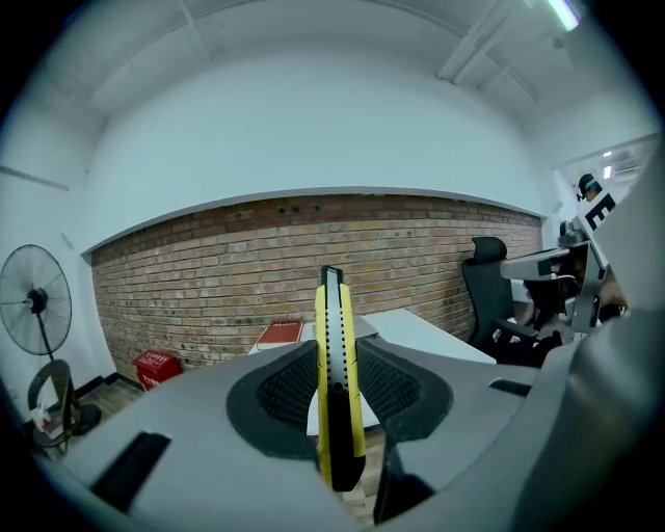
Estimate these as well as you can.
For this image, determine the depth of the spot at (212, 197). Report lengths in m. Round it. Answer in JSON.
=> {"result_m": 0.60}
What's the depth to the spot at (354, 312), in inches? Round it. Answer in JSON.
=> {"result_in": 33}
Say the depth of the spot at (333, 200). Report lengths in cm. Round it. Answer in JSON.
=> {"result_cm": 80}
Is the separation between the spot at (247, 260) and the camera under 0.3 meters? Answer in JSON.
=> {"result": false}
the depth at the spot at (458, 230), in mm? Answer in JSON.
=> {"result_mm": 907}
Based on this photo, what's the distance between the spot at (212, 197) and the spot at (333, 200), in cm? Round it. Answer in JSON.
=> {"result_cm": 60}
